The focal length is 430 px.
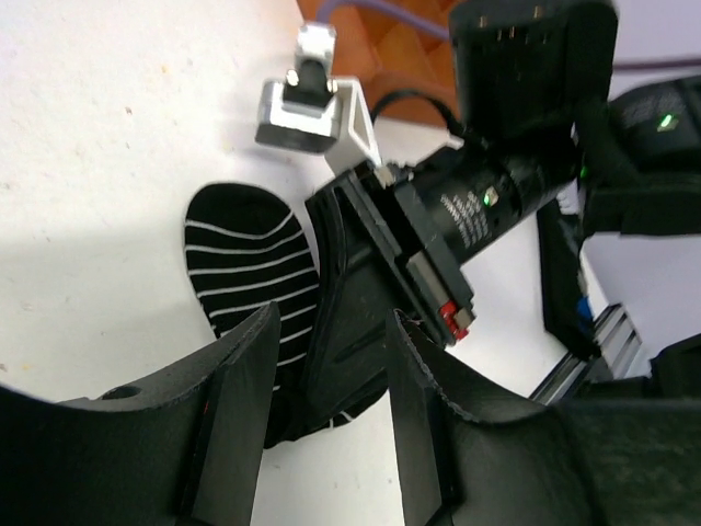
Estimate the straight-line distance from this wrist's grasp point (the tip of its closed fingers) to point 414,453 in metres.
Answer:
0.070

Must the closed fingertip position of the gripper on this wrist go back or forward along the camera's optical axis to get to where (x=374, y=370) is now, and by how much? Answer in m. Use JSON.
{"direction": "forward", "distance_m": 0.070}

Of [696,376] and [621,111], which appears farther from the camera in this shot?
[696,376]

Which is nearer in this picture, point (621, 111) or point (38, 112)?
point (38, 112)

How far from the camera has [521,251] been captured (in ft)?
1.627

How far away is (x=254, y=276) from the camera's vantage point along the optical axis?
24.3cm

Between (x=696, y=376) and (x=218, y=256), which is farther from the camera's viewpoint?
(x=696, y=376)

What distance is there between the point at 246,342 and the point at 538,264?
479 mm

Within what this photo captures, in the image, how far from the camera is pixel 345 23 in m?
0.342

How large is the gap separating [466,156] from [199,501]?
204 millimetres

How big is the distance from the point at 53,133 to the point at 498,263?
0.391 metres

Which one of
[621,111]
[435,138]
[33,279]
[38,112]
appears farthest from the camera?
[435,138]

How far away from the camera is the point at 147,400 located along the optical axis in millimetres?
68

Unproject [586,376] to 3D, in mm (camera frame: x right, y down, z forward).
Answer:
(259, 121, 464)

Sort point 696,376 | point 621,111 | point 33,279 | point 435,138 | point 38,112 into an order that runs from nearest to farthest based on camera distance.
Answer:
point 33,279 < point 38,112 < point 621,111 < point 696,376 < point 435,138

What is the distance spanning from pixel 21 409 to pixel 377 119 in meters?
0.388

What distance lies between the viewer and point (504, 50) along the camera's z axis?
185mm

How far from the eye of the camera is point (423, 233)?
20.2cm

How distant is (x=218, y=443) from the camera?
0.270 ft

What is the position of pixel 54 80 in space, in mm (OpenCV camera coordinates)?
(-147, -93, 212)

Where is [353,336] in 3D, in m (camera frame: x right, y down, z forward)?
(0.002, 0.036, 0.215)

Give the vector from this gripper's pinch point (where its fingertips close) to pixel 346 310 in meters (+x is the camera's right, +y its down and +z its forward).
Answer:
(0.005, 0.005, 0.064)

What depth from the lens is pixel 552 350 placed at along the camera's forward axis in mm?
459

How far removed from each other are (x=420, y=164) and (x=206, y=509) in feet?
0.651

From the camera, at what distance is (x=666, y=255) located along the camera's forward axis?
612mm

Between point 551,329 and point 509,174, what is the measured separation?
0.298 meters

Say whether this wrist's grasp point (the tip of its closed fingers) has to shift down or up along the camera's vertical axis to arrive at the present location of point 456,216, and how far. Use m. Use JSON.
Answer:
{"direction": "up", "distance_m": 0.043}
